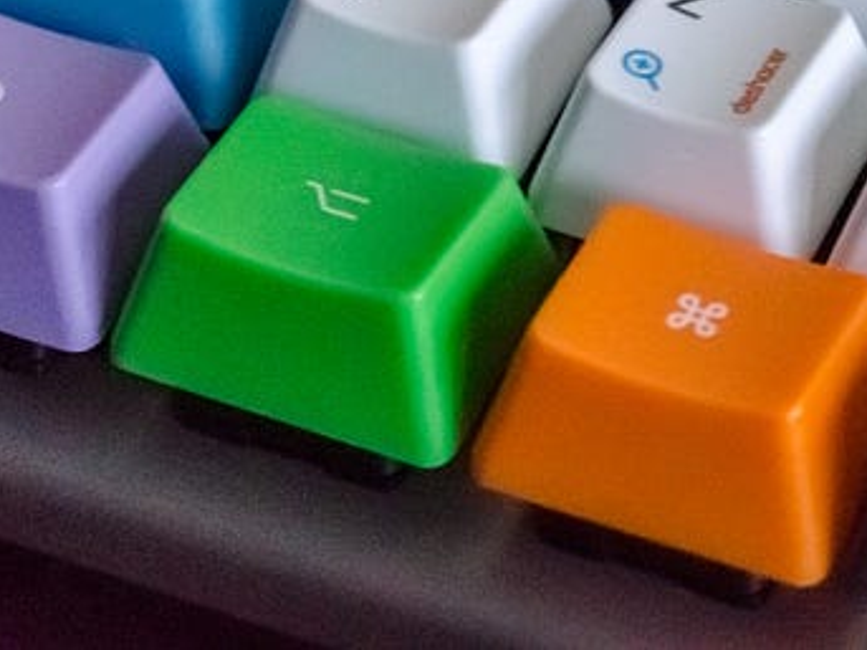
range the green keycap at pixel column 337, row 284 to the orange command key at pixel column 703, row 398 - 1 inch
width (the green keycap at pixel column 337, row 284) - 1 inch
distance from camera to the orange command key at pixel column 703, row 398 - 12 inches
